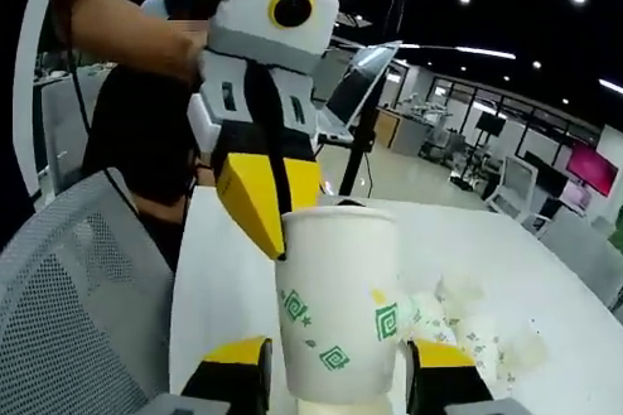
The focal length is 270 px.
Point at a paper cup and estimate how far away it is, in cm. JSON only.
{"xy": [337, 274], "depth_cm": 10.4}
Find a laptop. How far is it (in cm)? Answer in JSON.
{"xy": [367, 66], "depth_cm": 58.0}
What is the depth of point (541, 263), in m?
0.70
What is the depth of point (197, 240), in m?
0.38
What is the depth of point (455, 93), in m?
5.39
